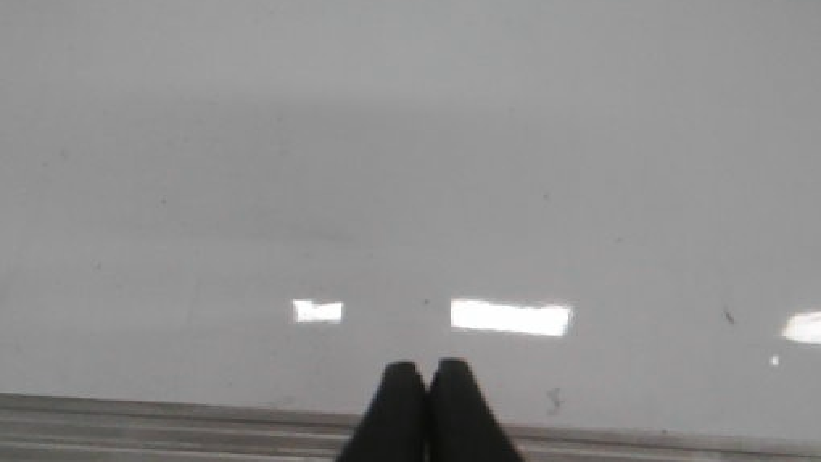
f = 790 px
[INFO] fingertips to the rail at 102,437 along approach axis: 0.032 m
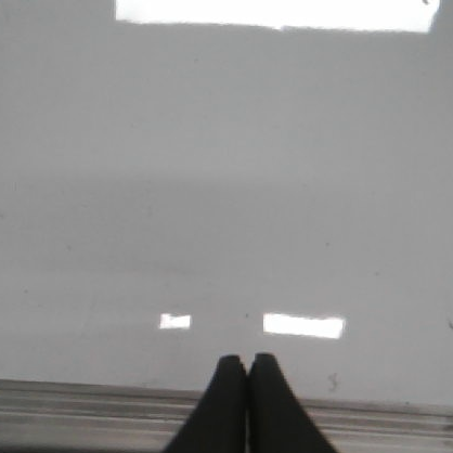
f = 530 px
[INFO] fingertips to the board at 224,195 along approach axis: 0.062 m
